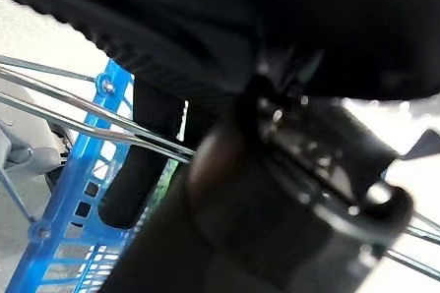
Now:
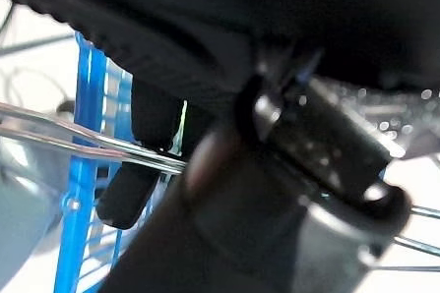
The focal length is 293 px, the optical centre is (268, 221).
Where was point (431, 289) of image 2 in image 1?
out of view
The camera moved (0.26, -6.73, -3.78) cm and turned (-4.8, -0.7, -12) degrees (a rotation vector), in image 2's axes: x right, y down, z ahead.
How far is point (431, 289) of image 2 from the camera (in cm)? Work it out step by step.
Same point in image 1: out of view, so can't triangulate
Depth ≈ 95.8 cm
